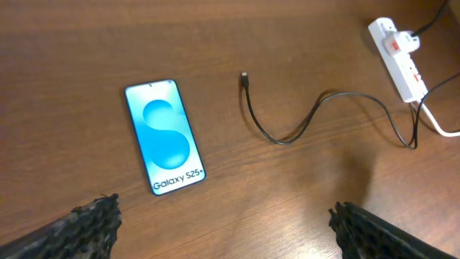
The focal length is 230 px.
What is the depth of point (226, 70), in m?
0.404
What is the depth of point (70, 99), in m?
0.314
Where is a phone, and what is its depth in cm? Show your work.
Location: (173, 162)
Opposite edges: (146, 84), (180, 188)
Size in pixels = √((180 - 146)² + (188 - 84)²) = 109 px
Real size ≈ 15.9 cm
Distance = focal length · real size / size in pixels = 230 · 15.9 / 109 = 33.6 cm
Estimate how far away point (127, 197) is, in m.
0.301
